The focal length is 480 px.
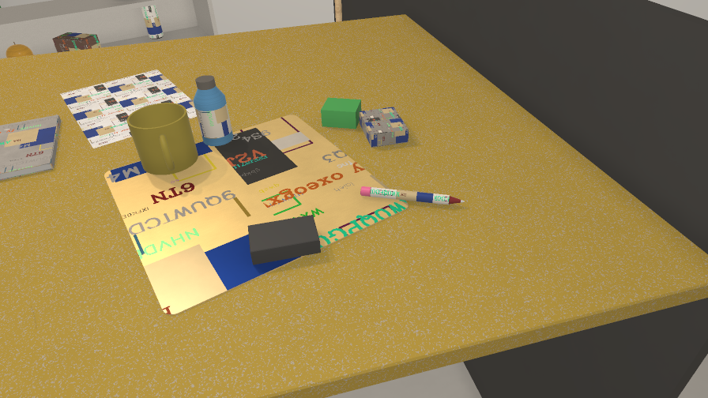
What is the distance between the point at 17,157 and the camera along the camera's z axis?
793 millimetres

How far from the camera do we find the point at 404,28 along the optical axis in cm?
131.9

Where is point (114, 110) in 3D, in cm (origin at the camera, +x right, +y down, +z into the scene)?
(-47.9, -17.8, 95.4)

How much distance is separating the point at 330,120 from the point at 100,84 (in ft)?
1.862

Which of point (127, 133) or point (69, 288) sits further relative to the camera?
point (127, 133)

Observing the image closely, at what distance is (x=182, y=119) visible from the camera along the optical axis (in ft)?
2.411

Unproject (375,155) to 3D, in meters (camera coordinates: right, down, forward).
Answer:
(0.036, -0.072, 0.789)

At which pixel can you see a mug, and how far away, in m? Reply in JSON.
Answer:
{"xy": [163, 138], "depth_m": 0.703}

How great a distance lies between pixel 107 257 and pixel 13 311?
11.2 cm

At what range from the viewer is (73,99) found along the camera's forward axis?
100.3cm

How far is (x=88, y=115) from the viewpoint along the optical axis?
93.8 centimetres

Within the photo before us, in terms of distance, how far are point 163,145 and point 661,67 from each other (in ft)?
2.218

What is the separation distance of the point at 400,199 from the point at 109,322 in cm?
39.3

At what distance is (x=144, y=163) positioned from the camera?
752 millimetres

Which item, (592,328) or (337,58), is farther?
(337,58)

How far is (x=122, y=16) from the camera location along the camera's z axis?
1.800m

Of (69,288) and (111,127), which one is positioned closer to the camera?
(69,288)

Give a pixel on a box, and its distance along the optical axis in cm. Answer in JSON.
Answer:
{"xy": [283, 239], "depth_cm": 59.0}

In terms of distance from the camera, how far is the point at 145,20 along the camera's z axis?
179.6 cm
